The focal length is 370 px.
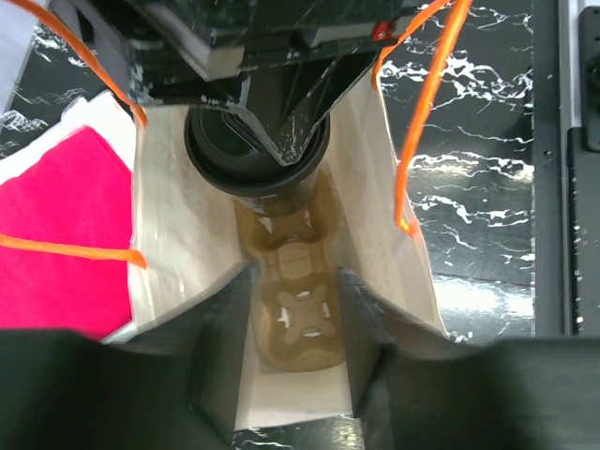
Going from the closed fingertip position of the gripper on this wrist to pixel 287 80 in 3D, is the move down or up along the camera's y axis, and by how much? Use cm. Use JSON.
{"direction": "up", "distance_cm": 7.6}

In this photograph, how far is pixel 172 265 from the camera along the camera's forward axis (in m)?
0.194

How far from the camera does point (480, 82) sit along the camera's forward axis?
0.457 metres

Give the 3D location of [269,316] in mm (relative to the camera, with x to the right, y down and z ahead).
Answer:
(-34, 93, 387)

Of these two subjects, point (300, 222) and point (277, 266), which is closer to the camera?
point (277, 266)

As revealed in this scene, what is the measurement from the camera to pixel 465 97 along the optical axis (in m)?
0.454

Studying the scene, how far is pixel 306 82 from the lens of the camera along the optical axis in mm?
145

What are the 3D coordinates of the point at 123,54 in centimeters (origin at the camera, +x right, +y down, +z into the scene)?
(-4.1, -4.0, 8.4)

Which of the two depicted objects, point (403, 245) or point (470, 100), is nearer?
point (403, 245)

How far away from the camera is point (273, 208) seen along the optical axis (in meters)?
0.254

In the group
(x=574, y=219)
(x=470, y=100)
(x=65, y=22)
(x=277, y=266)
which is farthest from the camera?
(x=470, y=100)

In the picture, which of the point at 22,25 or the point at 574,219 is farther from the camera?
the point at 22,25

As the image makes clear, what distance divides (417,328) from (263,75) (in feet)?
0.312

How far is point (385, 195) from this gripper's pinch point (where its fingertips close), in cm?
7.3

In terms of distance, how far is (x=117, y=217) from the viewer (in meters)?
0.391

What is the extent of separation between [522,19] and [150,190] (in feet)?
1.751

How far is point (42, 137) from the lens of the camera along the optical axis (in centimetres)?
44.7

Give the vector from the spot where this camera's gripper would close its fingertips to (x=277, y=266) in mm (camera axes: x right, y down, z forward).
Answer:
(-23, 20, 229)

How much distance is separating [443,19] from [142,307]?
20.69 inches

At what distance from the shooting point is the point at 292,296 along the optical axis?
401 mm

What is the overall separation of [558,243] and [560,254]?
13mm

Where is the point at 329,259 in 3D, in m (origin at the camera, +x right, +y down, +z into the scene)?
(0.029, 0.032, 0.382)

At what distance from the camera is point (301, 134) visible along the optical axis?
0.587ft

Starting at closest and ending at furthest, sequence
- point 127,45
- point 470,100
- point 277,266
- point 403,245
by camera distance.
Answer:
point 127,45 < point 403,245 < point 277,266 < point 470,100

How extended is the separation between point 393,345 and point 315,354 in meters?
0.296

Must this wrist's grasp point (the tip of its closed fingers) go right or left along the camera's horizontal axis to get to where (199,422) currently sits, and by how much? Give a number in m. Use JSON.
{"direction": "left", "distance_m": 0.021}

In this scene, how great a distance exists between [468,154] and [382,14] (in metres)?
0.371
